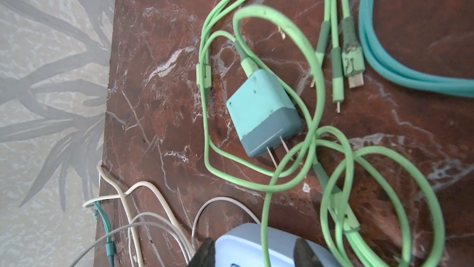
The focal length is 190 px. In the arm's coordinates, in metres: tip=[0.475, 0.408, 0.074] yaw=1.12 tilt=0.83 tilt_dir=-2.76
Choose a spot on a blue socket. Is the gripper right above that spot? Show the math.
Blue socket: at (283, 259)
Spot straight below the gripper: (265, 236)
Offset right in the image ~ 0.005 m
Offset up in the image ~ -0.014 m
Image right, in the arm's axes = (cos(yaw), sin(yaw)) = (cos(1.12), sin(1.12)) = (0.436, 0.900)
Image up, in the arm's axes = (-sin(yaw), cos(yaw)) = (-0.900, 0.436)
Move = offset right * image right + offset up * image up = 0.005 * (0.436, 0.900) + (-0.014) * (-0.900, 0.436) = (0.015, -0.002) m
New position = tip + move = (0.475, 0.408) + (0.015, -0.002) = (0.490, 0.406) m
Distance to move = sqrt(0.015**2 + (-0.002)**2) = 0.015 m
Lined up (within 0.02 m)? 0.015 < 0.02, so yes
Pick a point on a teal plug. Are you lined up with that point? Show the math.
Teal plug: at (260, 112)
Spot straight below the gripper: (265, 236)
Offset right in the image ~ -0.013 m
Offset up in the image ~ 0.069 m
Image right, in the arm's axes = (cos(yaw), sin(yaw)) = (cos(1.12), sin(1.12)) = (0.436, 0.900)
Image up, in the arm's axes = (-sin(yaw), cos(yaw)) = (-0.900, 0.436)
Move = offset right * image right + offset up * image up = -0.013 * (0.436, 0.900) + 0.069 * (-0.900, 0.436) = (-0.068, 0.018) m
New position = tip + move = (0.475, 0.408) + (-0.068, 0.018) = (0.407, 0.426) m
Distance to move = sqrt((-0.068)**2 + 0.018**2) = 0.070 m
Lined up (within 0.02 m)? 0.070 >= 0.02, so no
